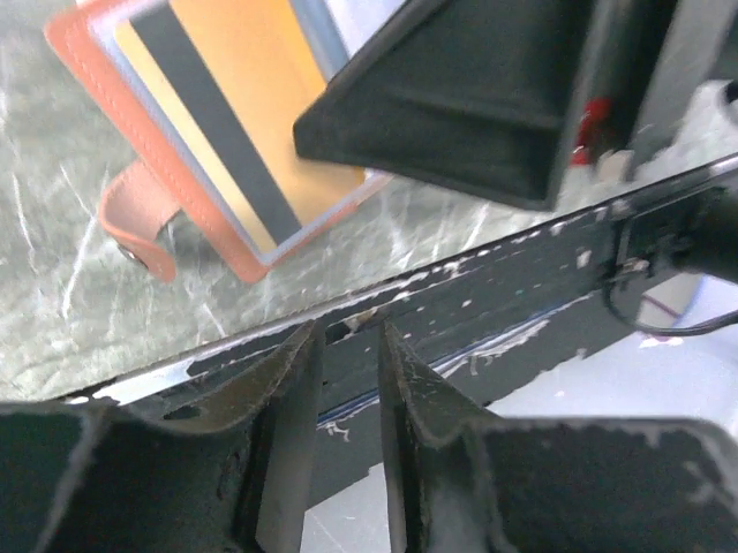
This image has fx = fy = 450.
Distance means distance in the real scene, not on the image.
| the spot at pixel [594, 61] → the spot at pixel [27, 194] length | 16 cm |
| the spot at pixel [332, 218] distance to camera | 19 cm |
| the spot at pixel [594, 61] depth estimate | 10 cm |
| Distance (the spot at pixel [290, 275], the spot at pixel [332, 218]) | 3 cm |
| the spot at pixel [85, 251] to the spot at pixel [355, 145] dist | 10 cm |
